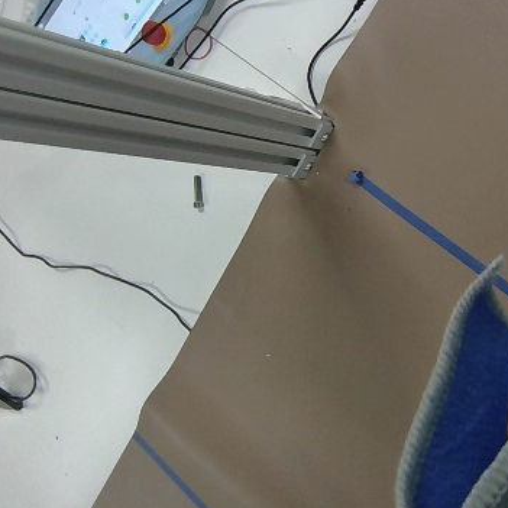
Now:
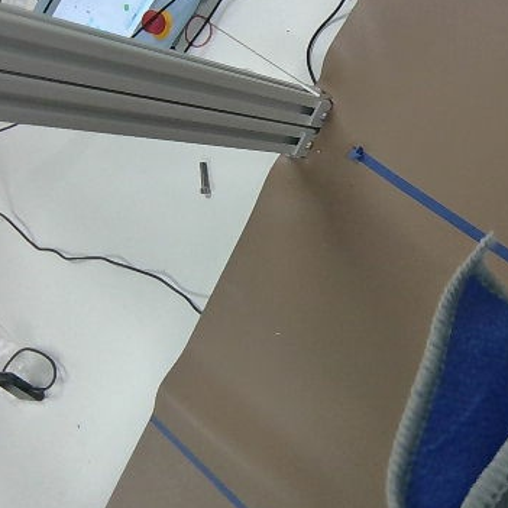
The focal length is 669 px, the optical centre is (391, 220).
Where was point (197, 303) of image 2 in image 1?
[185, 317]
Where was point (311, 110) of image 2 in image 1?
[312, 132]
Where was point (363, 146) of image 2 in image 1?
[363, 170]
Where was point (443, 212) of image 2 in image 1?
[442, 240]
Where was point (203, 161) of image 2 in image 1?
[197, 174]
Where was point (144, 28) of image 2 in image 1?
[143, 38]
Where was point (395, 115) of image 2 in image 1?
[397, 140]
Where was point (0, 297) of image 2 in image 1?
out of view
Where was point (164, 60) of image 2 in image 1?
[170, 80]
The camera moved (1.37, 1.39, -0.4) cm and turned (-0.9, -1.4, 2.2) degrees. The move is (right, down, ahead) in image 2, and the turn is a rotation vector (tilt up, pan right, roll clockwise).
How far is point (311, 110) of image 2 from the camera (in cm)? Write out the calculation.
Match in image 1: (312, 132)
Lens distortion: small
Without the rotation = (312, 132) rotated by (0.9, 1.4, -2.2) degrees = (325, 124)
Shift in x = 325 - 311 = 14 px
Pixels from centre = 325 - 391 = -66 px
Depth = (focal length × move right - pixels from centre × move ahead) / shift = (669 × 1.37 - (-66) × (-0.4)) / 14 = (916.53 - 26.4) / 14 = 890.13 / 14 = 63.6 cm
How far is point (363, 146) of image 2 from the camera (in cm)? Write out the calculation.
Match in image 1: (363, 170)
Lens distortion: small
Without the rotation = (363, 170) rotated by (0.9, 1.4, -2.2) degrees = (377, 160)
Shift in x = 377 - 363 = 14 px
Pixels from centre = 377 - 391 = -14 px
Depth = (focal length × move right - pixels from centre × move ahead) / shift = (669 × 1.37 - (-14) × (-0.4)) / 14 = (916.53 - 5.6) / 14 = 910.93 / 14 = 65.1 cm
